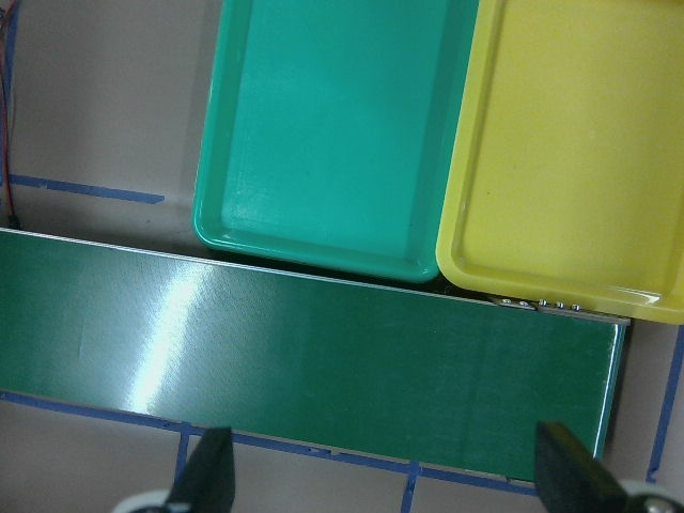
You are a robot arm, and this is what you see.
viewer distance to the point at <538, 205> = 48.8 centimeters
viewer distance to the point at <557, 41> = 47.6 centimeters
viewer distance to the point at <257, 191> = 50.7 centimeters
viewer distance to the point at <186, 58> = 50.7 centimeters
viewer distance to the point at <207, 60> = 50.5 centimeters
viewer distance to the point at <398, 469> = 51.7 centimeters
